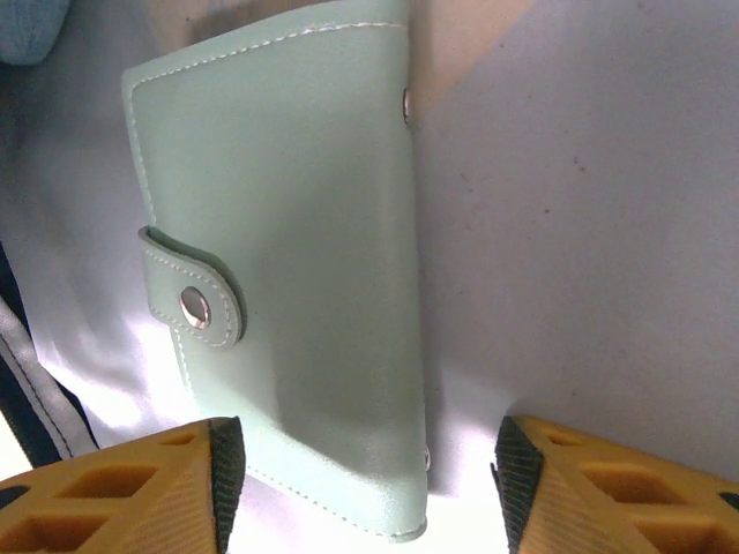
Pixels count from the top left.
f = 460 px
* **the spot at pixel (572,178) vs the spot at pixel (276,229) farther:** The spot at pixel (276,229)
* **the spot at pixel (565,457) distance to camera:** 7 centimeters
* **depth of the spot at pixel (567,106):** 7 centimeters
